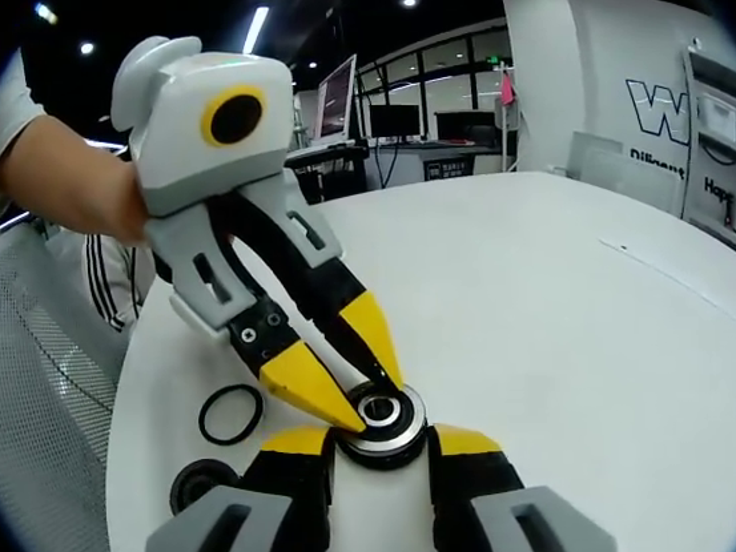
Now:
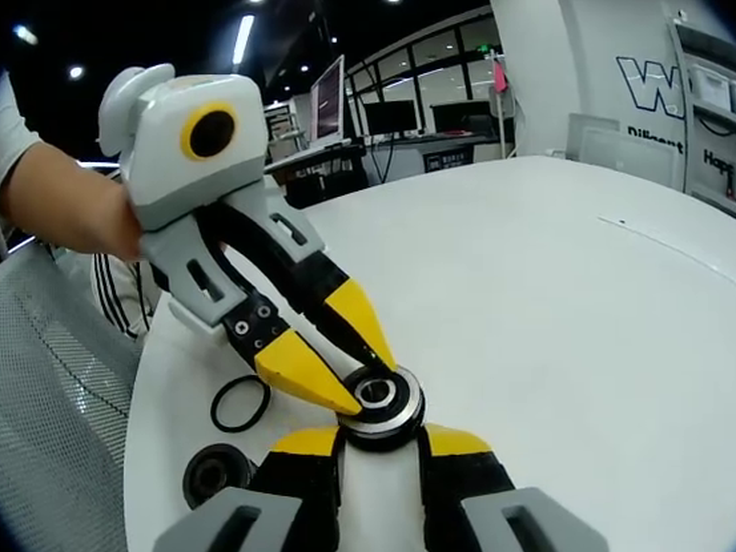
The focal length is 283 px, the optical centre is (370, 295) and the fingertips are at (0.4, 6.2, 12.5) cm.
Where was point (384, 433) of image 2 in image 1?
[386, 452]
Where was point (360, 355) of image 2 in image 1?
[367, 370]
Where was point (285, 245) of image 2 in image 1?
[301, 247]
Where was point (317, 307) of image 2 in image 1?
[329, 318]
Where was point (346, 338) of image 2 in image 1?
[355, 351]
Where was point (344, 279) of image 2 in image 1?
[360, 291]
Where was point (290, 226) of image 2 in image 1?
[307, 227]
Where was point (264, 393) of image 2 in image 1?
[256, 404]
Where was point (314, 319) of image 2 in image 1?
[323, 328]
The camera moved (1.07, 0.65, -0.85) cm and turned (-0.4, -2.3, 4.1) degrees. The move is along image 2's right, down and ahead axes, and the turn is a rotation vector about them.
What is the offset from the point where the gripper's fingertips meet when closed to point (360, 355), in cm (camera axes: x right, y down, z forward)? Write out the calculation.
Same point in image 1: (367, 370)
Lens distortion: small
With the camera's turn undone = (367, 370) rotated by (0.4, 2.3, -4.1) degrees = (384, 368)
Parallax in x = 384 − 360 = 24 px
Pixels from centre = 384 − 370 = 14 px
Depth = (focal length × move right − pixels from centre × move ahead) ÷ parallax = (283 × 1.07 − 14 × (-0.85)) ÷ 24 = (302.81 − (-11.9)) ÷ 24 = 314.71 ÷ 24 = 13.1 cm
Right of the camera = (x − centre x) × depth ÷ focal length = (360 − 370) × 13.1 ÷ 283 = -0.5 cm
Down from the camera = (y − centre y) × depth ÷ focal length = (355 − 295) × 13.1 ÷ 283 = 2.8 cm
From the fingertips = (right, down, depth) − fingertips = (-0.5, 2.8, 13.1) − (0.4, 6.2, 12.5) = (-0.9, -3.4, 0.6) cm
Between the fingers? no
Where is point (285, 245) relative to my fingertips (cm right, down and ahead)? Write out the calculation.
Same point in image 1: (301, 247)
Lens distortion: too large to triangulate
Depth by eye ≈ 13.3 cm
Right of the camera ≈ -4.2 cm
Down from the camera ≈ -2.5 cm
From the fingertips = (right, down, depth) − fingertips = (-4.2, -2.5, 13.3) − (0.4, 6.2, 12.5) = (-4.6, -8.7, 0.8) cm
Between the fingers? no
